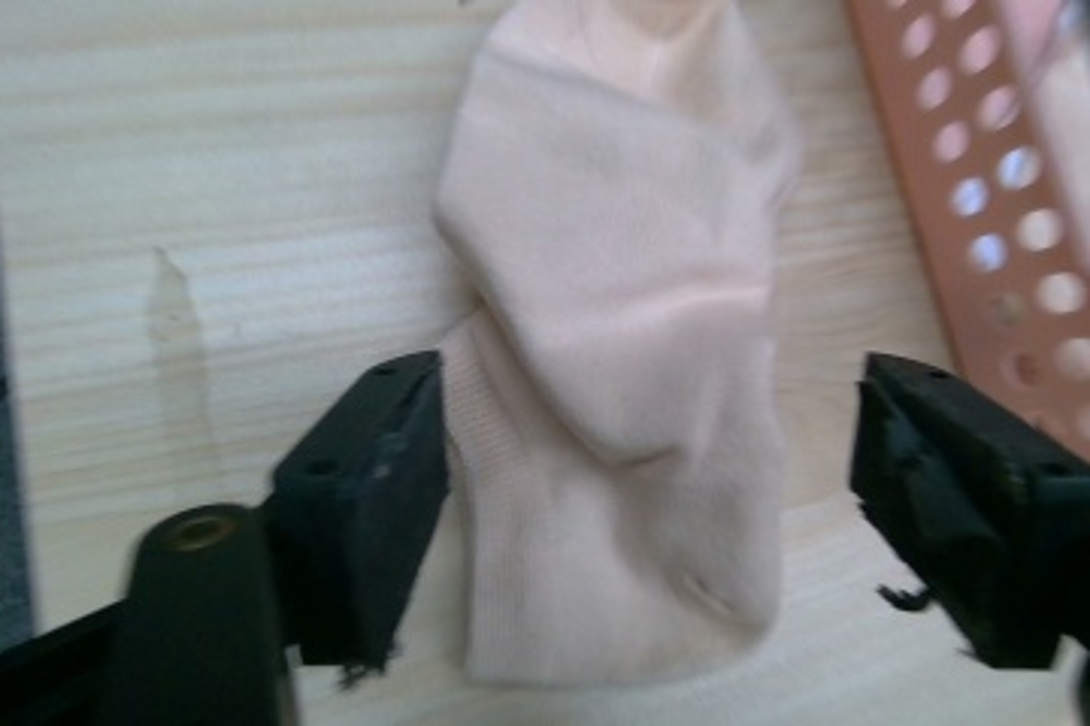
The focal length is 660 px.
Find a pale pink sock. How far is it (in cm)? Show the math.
Pixel: (622, 349)
Opposite edges: (443, 341), (773, 341)
Size in the image = 773 - 443 = 330 px
Real size ≈ 7.5 cm
Distance = focal length * real size / size in the image = 660 * 7.5 / 330 = 15.0 cm
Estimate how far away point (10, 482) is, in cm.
66.9
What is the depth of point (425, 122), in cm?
16.3
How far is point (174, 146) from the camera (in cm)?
14.9
